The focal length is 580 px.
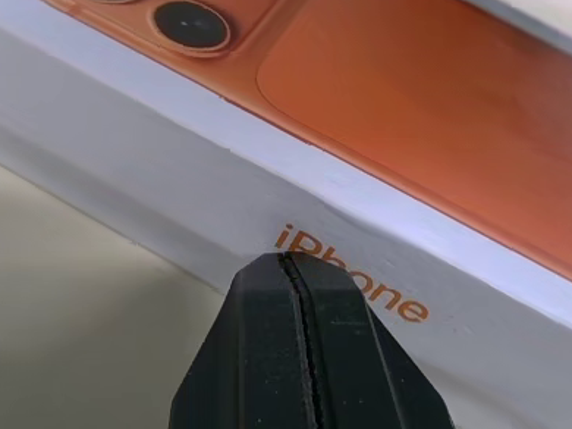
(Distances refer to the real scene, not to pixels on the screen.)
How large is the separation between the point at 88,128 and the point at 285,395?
0.201 feet

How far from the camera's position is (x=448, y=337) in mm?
100

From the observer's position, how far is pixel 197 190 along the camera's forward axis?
0.324 feet

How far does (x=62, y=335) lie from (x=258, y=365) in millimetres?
56

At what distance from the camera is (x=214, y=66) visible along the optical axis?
0.099 m

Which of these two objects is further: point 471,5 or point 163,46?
point 471,5

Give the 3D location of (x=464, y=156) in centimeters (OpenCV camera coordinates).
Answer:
(3.1, -1.0, 10.5)

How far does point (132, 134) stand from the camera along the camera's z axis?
3.74 inches

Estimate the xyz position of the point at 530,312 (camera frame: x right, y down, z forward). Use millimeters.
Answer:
(36, 15, 89)

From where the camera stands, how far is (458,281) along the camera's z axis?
3.56 inches

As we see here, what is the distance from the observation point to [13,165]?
4.65 inches

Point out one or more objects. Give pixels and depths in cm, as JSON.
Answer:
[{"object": "white box", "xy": [113, 169], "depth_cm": 10.3}]

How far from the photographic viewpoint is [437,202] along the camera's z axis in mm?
96

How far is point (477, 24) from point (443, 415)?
104 mm

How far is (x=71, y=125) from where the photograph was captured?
3.90 inches

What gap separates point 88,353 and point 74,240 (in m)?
0.025

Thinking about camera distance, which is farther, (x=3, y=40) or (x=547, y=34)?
(x=547, y=34)
